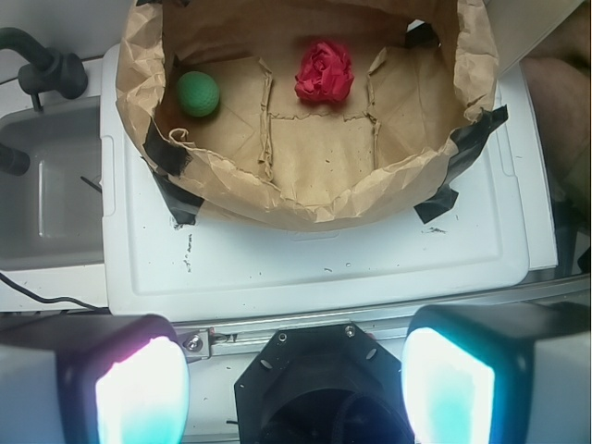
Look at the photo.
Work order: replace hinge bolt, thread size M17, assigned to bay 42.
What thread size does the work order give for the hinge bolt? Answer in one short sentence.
The thread size is M17.
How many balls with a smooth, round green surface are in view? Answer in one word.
One
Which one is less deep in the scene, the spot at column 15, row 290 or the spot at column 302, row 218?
the spot at column 302, row 218
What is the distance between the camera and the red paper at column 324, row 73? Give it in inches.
around 10.3 inches
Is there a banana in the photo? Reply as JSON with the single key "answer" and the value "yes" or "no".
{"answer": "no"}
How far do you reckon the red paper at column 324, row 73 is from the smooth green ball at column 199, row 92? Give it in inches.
around 4.5 inches
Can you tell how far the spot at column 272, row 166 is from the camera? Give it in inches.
around 11.7 inches
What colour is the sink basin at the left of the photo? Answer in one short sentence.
The sink basin is grey.
